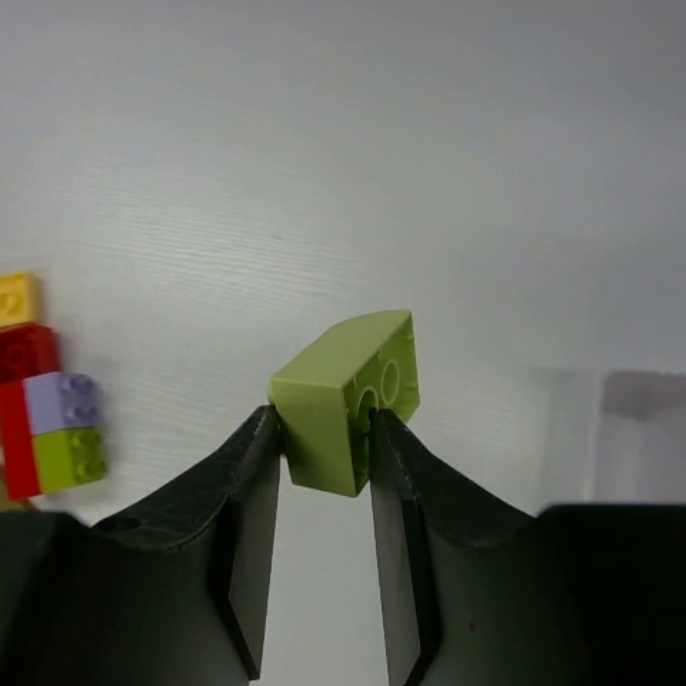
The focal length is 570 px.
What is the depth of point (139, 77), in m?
0.351
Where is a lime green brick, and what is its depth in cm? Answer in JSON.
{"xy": [346, 393], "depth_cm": 13.5}
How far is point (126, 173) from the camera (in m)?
0.344
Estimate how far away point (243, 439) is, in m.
0.117
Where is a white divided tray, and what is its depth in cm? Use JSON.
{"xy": [672, 436], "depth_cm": 26.0}
